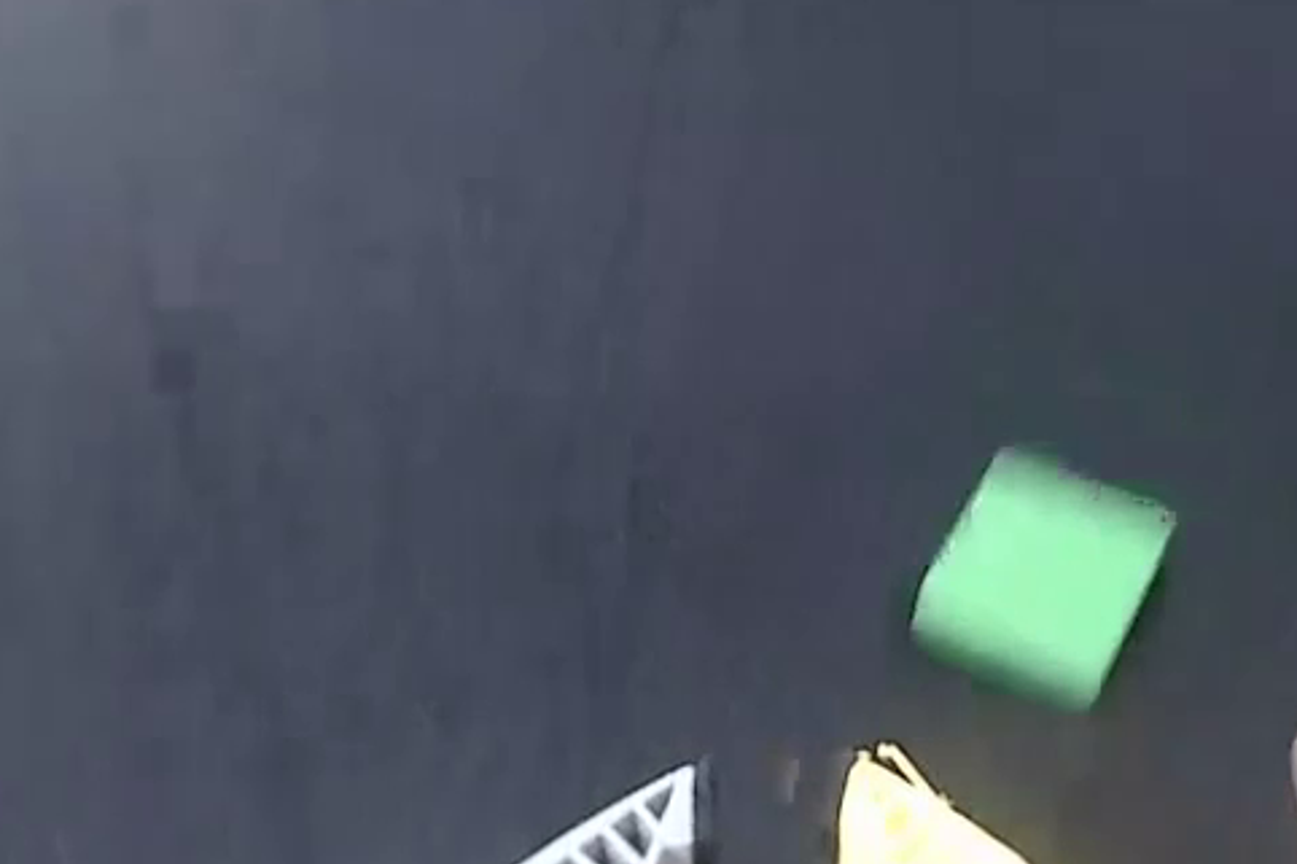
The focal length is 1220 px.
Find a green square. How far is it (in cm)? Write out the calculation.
Position in the image: (1042, 580)
Opposite edges: (948, 534), (1134, 618)
Apparent size = sqrt((1134 - 948)^2 + (618 - 534)^2) = 204 px
Actual size ≈ 3.6 cm
Distance from the camera = focal length * actual size / apparent size = 1220 * 3.6 / 204 = 21.5 cm
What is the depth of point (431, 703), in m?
0.223
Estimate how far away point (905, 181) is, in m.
0.281
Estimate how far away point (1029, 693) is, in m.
0.213
